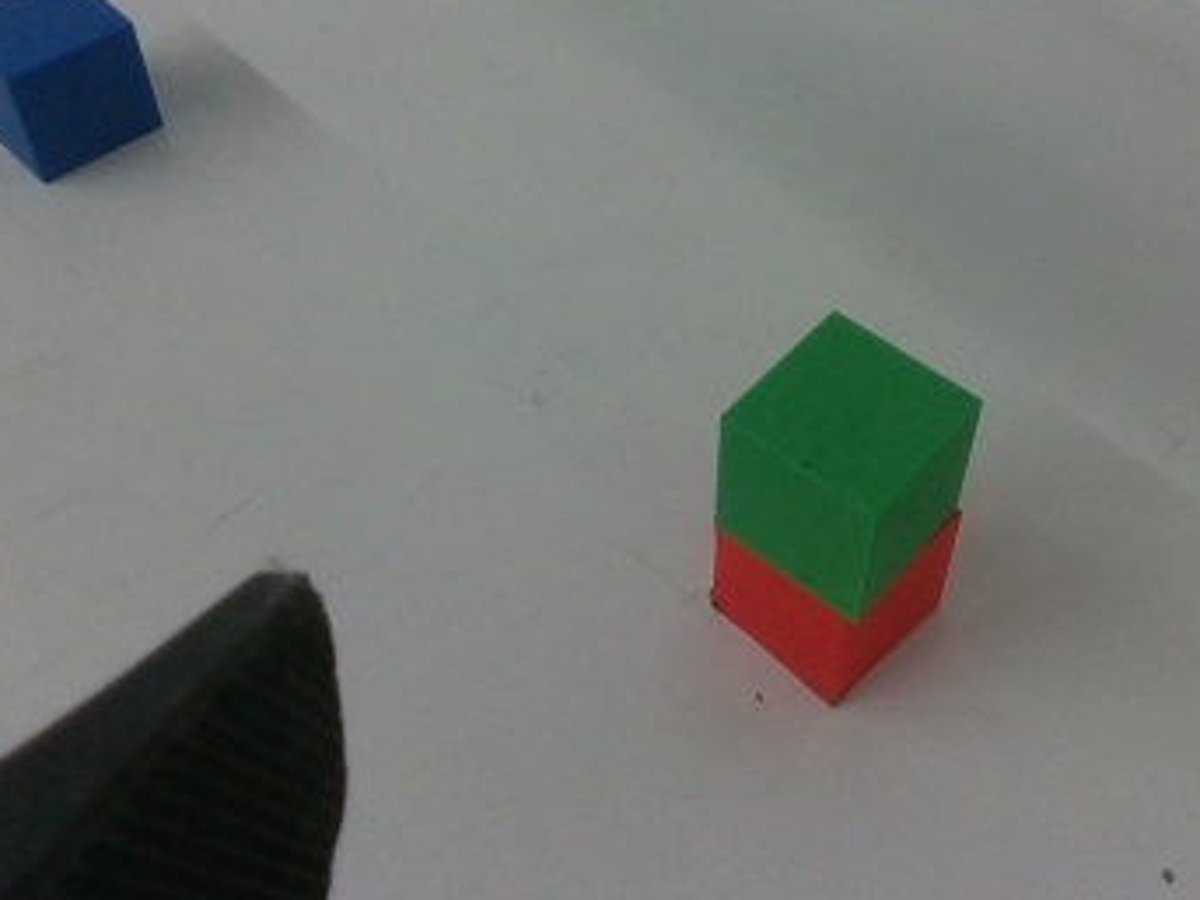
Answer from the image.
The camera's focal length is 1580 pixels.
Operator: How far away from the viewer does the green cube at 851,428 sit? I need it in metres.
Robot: Around 0.411 m.
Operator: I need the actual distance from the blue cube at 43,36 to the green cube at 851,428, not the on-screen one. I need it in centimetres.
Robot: Around 36.2 cm.
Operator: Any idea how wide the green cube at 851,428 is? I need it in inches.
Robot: Around 2.6 in.
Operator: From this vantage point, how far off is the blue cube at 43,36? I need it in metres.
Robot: Around 0.590 m.
